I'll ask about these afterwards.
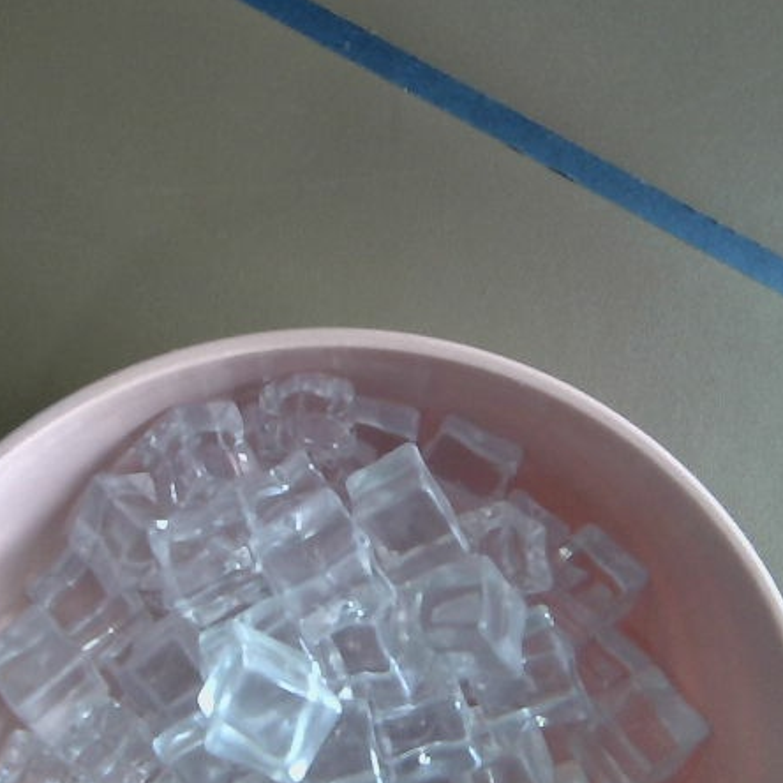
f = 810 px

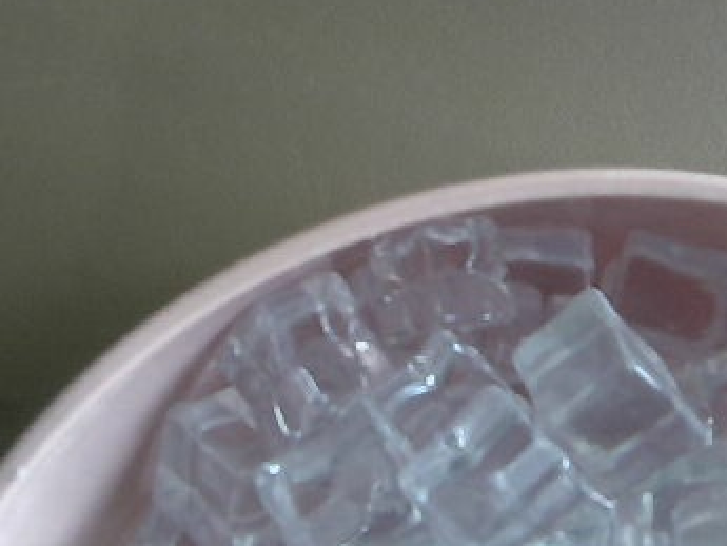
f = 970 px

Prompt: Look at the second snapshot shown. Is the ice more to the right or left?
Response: right

